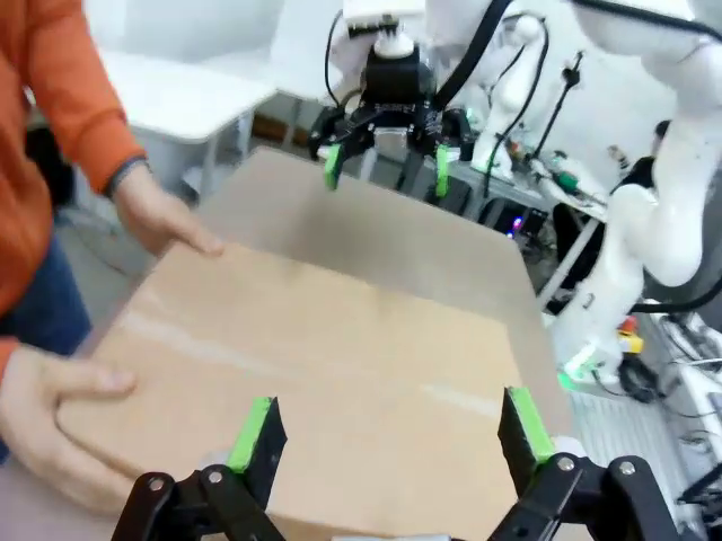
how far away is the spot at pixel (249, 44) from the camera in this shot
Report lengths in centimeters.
about 228.6 centimeters
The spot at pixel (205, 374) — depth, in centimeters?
about 26.7 centimeters
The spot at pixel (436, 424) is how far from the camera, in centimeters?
about 29.5 centimeters
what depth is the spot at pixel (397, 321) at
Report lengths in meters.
about 0.377 meters
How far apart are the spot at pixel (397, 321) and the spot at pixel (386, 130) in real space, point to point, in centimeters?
about 17.7 centimeters
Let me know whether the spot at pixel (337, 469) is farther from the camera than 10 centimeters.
yep
